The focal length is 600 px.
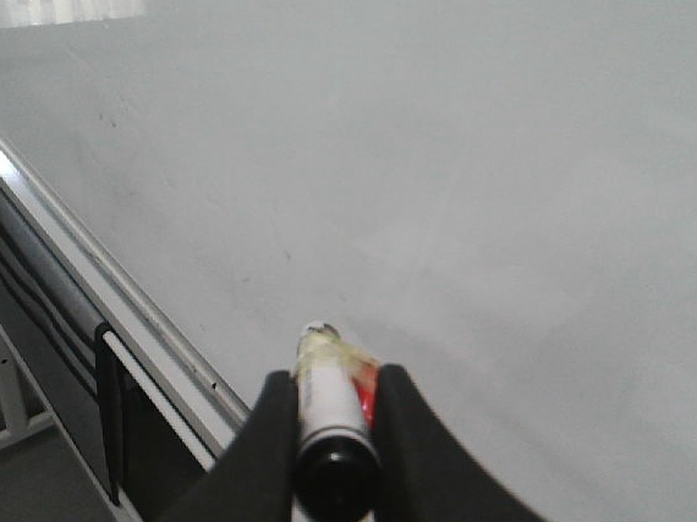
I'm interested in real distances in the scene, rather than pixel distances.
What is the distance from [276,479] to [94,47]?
36.2 centimetres

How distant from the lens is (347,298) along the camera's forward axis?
0.858 feet

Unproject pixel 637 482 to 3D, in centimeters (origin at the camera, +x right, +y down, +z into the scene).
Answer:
(8.8, 6.7, 18.6)

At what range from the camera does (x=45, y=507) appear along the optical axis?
1.13m

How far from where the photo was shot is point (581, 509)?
8.08 inches

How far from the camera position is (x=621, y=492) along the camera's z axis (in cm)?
19.1

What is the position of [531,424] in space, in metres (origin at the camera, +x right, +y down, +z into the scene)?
(0.063, 0.056, 0.209)

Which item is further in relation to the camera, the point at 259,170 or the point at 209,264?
the point at 209,264

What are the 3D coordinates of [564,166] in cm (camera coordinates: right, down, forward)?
(6.1, -2.7, 17.2)

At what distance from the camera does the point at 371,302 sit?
0.25 metres

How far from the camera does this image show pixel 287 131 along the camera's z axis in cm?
25.5

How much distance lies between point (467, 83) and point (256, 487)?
0.481 ft

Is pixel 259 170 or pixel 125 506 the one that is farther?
pixel 125 506

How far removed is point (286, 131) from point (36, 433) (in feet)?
3.89

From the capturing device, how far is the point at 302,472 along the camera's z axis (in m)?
0.09

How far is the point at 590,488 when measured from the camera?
0.20 meters

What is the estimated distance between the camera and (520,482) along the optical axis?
8.73 inches

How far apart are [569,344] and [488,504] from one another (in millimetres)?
129

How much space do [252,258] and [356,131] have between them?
4.25 inches

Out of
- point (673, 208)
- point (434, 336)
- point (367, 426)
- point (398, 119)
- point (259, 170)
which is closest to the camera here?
point (367, 426)

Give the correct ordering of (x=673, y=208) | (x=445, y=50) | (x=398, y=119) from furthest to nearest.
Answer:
(x=398, y=119), (x=445, y=50), (x=673, y=208)

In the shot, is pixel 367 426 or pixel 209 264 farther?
pixel 209 264

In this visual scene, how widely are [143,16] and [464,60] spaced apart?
0.671 ft
